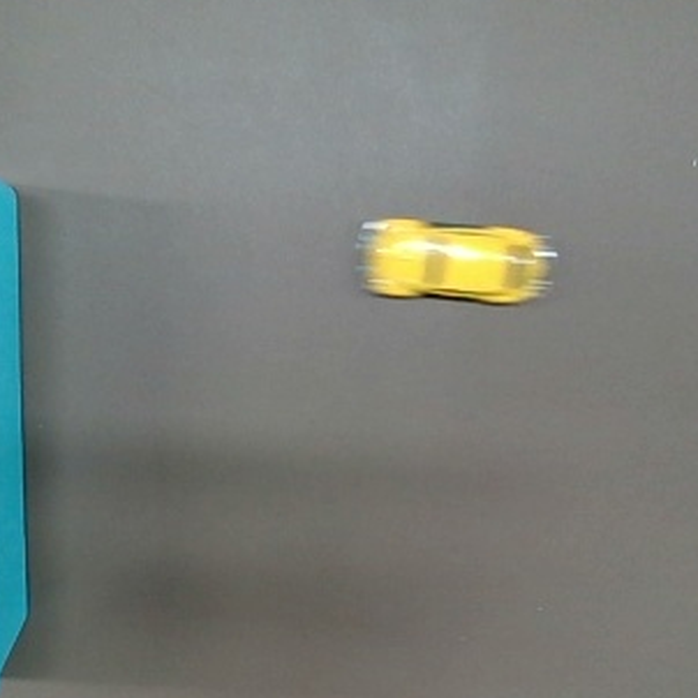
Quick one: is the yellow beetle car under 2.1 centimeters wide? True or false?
False
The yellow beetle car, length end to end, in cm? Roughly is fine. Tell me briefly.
Best guess, 12 centimeters.
